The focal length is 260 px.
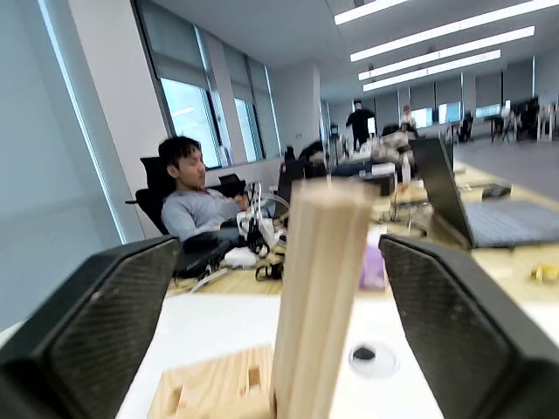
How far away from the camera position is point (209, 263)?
0.688 metres

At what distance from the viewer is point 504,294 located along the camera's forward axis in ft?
0.194

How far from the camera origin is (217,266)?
2.270ft

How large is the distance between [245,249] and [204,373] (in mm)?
429

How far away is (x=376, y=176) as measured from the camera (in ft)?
3.848

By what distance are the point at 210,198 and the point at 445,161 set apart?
39.90 inches

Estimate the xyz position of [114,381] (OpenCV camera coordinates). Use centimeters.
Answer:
(-4.1, 3.9, 6.5)

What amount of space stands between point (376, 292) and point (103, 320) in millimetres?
456

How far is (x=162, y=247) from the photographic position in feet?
0.286

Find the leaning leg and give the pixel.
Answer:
[319,288]

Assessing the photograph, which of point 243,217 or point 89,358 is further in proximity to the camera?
point 243,217

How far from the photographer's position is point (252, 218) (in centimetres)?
71.5

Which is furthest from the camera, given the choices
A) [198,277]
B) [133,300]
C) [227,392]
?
[198,277]

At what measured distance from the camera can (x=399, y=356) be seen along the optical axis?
308mm

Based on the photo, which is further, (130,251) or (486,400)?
(130,251)

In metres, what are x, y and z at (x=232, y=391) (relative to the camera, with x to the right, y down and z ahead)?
(-0.048, 0.171, 0.273)

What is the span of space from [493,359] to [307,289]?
0.070 metres

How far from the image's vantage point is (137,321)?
0.074 metres
